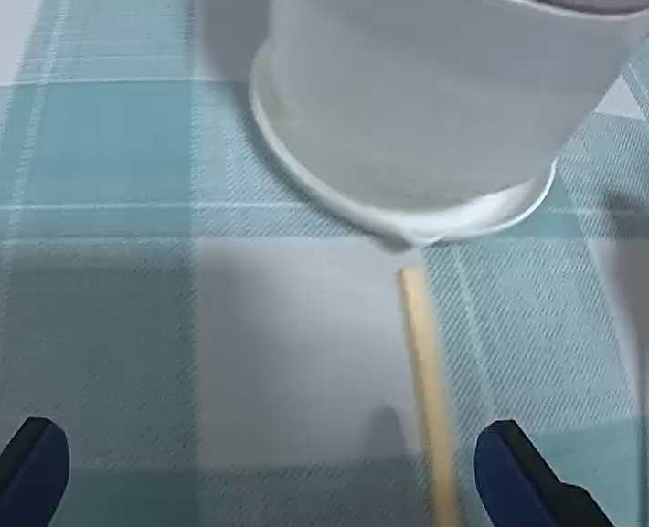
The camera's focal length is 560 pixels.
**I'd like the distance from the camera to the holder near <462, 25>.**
~10.7 centimetres

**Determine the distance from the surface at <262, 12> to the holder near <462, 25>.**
~14.8 centimetres

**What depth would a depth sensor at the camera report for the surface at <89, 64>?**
~19.7 centimetres

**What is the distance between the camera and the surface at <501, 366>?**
~17.0 centimetres

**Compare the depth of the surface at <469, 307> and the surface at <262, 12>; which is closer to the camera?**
The surface at <469, 307>

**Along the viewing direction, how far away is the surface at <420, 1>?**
~10.5 centimetres

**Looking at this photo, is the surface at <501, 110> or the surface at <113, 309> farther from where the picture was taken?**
The surface at <113, 309>

